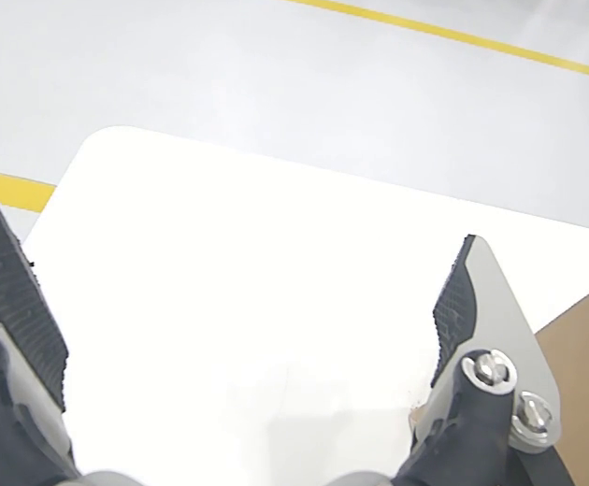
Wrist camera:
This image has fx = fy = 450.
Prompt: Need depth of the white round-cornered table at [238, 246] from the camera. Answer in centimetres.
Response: Around 48.6 centimetres.

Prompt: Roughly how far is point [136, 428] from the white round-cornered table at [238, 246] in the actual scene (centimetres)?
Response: Around 20.7 centimetres.

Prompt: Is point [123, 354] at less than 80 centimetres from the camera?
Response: Yes.

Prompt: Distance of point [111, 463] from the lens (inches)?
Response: Around 13.5 inches.

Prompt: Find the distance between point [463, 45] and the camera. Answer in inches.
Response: Around 84.6 inches.

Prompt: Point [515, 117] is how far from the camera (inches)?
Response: Around 74.7 inches.

